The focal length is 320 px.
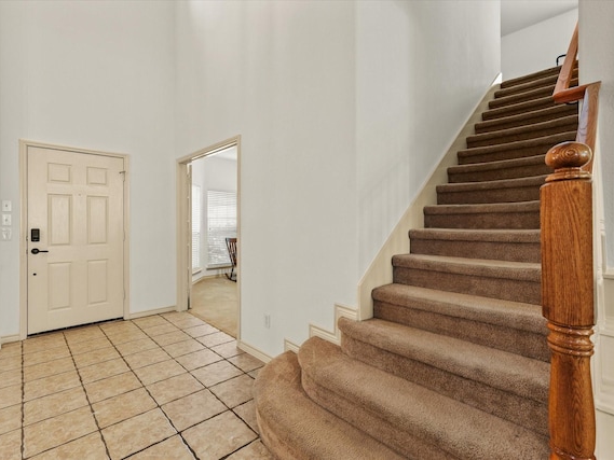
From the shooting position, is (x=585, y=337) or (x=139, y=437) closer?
(x=585, y=337)

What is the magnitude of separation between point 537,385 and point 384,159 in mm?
1602

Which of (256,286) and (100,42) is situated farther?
(100,42)

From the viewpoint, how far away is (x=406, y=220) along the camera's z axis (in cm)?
263

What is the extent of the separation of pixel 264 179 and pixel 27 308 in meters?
2.93

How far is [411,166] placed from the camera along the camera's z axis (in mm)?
2747

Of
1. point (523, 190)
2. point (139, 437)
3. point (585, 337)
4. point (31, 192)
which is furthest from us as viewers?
point (31, 192)

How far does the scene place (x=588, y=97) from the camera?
172 cm

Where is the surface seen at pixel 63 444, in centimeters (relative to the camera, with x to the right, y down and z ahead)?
(-136, 120, 174)

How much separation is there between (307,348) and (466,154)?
250cm

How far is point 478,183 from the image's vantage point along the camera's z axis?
9.15 feet

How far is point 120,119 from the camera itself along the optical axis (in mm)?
3917

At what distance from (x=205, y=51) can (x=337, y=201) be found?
9.21 feet

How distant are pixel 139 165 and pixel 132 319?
1977 mm

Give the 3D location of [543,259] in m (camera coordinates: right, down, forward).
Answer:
(0.68, 0.08, 0.95)

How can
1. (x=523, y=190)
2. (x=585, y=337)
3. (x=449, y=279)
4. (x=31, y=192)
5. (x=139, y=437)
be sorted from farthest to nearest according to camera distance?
(x=31, y=192), (x=523, y=190), (x=449, y=279), (x=139, y=437), (x=585, y=337)

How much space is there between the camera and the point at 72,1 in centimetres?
359

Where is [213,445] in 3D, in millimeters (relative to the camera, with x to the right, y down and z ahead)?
(-525, 1204, 1771)

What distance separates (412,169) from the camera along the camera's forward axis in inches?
109

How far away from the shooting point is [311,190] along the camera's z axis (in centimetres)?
242

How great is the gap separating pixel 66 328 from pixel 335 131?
371 cm

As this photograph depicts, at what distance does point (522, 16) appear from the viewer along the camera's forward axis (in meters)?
5.73

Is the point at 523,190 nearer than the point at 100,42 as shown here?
Yes
